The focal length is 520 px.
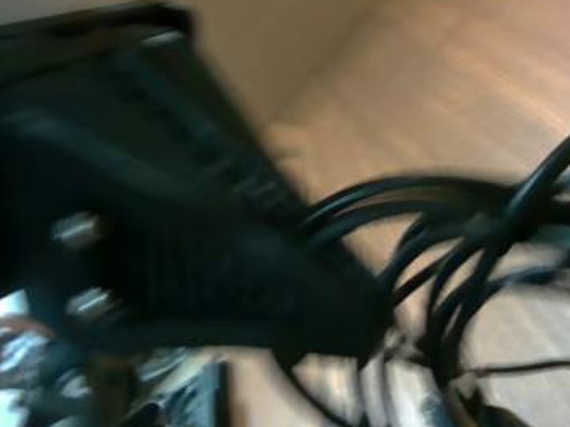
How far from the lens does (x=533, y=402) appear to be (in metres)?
0.251

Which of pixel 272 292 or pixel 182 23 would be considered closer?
pixel 272 292

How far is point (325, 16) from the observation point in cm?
74.8

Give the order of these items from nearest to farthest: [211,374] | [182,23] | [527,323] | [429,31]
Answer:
[182,23]
[527,323]
[211,374]
[429,31]

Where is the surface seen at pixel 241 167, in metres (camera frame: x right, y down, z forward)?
(-0.008, -0.009, 0.104)

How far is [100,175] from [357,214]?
4.7 cm

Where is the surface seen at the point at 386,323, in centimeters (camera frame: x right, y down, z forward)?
(2.0, 2.1, 9.9)

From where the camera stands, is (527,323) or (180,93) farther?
(527,323)

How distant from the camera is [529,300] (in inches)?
11.22

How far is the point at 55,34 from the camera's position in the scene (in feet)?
0.386

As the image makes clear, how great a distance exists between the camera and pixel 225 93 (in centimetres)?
11.8

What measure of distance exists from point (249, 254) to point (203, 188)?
0.014 metres

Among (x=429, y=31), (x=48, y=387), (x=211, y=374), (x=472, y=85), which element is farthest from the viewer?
(x=429, y=31)

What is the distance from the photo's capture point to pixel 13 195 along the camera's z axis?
101 mm

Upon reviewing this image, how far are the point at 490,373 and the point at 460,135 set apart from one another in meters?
0.217

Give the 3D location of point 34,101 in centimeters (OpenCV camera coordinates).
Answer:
(-4.2, -1.9, 9.3)

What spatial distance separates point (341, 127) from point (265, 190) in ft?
1.723

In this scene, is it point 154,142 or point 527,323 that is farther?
point 527,323

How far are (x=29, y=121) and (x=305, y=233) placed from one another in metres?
0.051

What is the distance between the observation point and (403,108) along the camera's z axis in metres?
0.518

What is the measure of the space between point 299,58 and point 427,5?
225 millimetres

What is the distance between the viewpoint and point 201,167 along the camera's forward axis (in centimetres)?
9.9

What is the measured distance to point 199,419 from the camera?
1.501 feet
